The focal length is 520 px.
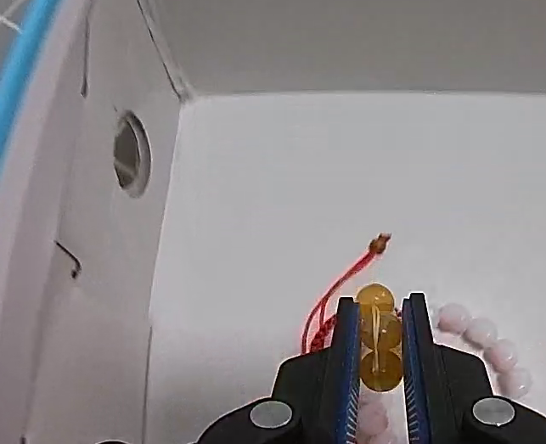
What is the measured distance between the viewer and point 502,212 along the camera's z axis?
211 millimetres

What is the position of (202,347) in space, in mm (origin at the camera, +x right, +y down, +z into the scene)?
(-30, 50, 207)

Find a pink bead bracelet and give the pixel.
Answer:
(486, 339)

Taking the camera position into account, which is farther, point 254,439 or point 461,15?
point 461,15

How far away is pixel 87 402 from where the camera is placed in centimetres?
15.5

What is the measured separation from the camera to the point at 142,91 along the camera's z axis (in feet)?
0.693

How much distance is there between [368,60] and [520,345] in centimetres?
14.0

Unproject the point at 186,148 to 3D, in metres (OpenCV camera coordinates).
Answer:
(-0.042, -0.034, 0.245)

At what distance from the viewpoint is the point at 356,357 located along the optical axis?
104mm

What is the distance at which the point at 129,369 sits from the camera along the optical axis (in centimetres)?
19.1

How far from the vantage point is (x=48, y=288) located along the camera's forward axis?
5.54 inches

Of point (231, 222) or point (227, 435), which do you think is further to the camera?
point (231, 222)

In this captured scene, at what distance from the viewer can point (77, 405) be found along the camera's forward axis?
0.488ft

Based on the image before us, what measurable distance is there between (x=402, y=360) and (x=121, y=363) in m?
0.119

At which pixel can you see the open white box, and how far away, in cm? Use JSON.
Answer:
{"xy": [467, 8], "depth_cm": 18.9}

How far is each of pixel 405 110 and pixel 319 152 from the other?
0.047 m

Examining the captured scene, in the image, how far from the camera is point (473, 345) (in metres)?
0.188

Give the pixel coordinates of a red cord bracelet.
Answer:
(327,307)

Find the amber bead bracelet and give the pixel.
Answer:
[378, 343]

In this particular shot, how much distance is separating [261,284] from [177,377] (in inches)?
2.03

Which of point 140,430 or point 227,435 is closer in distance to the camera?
point 227,435
